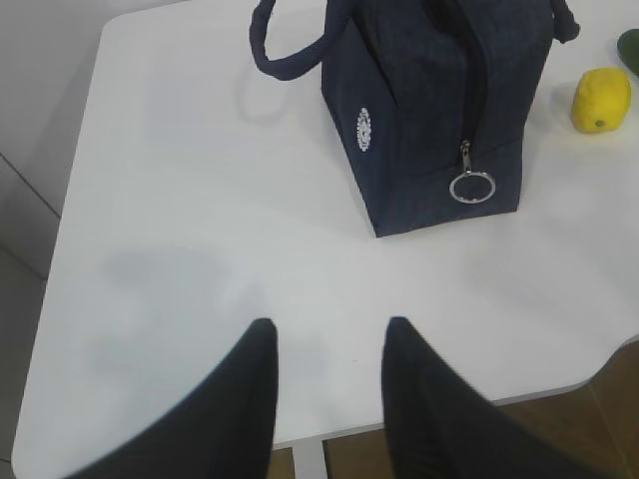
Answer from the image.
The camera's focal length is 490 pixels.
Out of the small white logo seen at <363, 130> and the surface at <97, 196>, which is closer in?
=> The nearer one is the small white logo seen at <363, 130>.
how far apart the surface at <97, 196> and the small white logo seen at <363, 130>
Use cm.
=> Roughly 30.0 centimeters.
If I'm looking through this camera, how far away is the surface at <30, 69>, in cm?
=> 74.5 centimeters.
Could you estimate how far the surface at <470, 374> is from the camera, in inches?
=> It's roughly 13.9 inches from the lens.
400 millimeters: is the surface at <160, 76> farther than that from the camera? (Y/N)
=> Y
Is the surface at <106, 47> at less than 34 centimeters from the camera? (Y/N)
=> N
